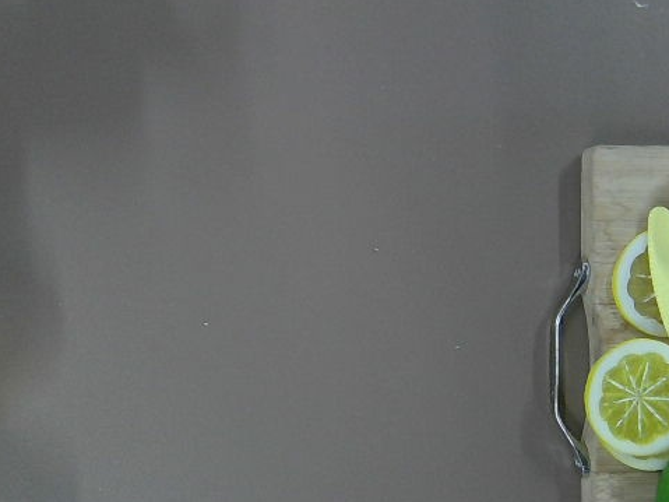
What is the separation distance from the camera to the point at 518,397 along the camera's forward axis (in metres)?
0.360

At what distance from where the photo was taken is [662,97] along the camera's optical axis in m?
0.370

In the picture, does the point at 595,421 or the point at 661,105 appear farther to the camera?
the point at 661,105

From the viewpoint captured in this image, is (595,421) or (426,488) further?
(426,488)

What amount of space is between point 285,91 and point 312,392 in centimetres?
16.5

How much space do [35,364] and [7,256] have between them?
60mm

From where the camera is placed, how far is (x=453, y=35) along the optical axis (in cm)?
36.4

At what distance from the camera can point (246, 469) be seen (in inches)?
13.78

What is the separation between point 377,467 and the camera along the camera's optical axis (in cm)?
35.4

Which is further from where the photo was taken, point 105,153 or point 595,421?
point 105,153

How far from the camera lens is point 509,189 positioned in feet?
1.192

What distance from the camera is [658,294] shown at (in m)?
0.341

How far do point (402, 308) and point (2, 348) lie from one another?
21.8 centimetres

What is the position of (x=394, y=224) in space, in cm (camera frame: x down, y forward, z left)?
(-1.5, 35.9, -3.3)

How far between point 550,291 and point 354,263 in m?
0.111

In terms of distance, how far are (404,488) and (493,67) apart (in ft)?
0.779

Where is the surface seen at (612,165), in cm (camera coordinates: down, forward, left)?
(-4.5, 35.0, -14.8)

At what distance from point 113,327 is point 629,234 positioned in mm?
281

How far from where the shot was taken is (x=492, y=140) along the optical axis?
1.193 ft

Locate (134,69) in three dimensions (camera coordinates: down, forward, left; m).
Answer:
(-0.098, 0.354, 0.108)

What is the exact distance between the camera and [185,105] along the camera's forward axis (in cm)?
35.5
